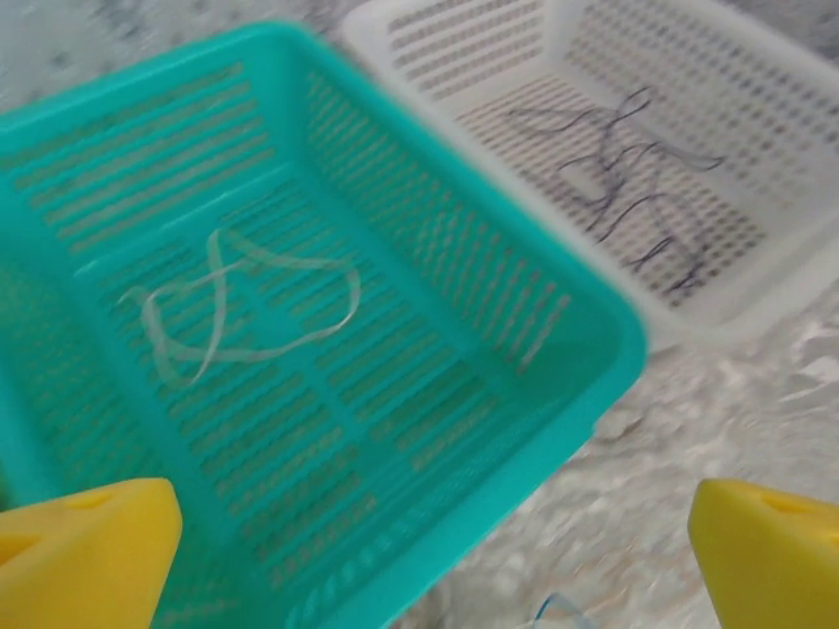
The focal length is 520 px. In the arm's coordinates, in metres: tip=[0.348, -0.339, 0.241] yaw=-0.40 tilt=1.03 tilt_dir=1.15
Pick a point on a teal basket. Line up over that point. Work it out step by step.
Teal basket: at (342, 465)
Going straight down, the gripper lands at: (422, 581)
Error right in the picture ≈ -0.047 m
Error up in the picture ≈ 0.072 m
Picture right, in the arm's axes = (cos(yaw), sin(yaw)) = (cos(-0.40), sin(-0.40)) = (0.921, -0.389)
Picture up, in the arm's axes = (-sin(yaw), cos(yaw)) = (0.389, 0.921)
Move = error right * picture right + error up * picture up = -0.047 * (0.921, -0.389) + 0.072 * (0.389, 0.921) = (-0.015, 0.085) m
Goal = tip + move = (0.348, -0.339) + (-0.015, 0.085) = (0.333, -0.254) m
Length of the move = sqrt((-0.015)^2 + 0.085^2) = 0.086 m
Lined up before moving (within 0.02 m)? 0.086 >= 0.02, so no
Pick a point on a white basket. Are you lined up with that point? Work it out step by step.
White basket: at (743, 95)
Going straight down, the gripper lands at: (422, 581)
Error right in the picture ≈ 0.247 m
Error up in the picture ≈ 0.341 m
Picture right, in the arm's axes = (cos(yaw), sin(yaw)) = (cos(-0.40), sin(-0.40)) = (0.921, -0.389)
Picture up, in the arm's axes = (-sin(yaw), cos(yaw)) = (0.389, 0.921)
Move = error right * picture right + error up * picture up = 0.247 * (0.921, -0.389) + 0.341 * (0.389, 0.921) = (0.360, 0.218) m
Goal = tip + move = (0.348, -0.339) + (0.360, 0.218) = (0.708, -0.121) m
Length of the move = sqrt(0.360^2 + 0.218^2) = 0.421 m
Lined up (within 0.02 m)? 0.421 >= 0.02, so no
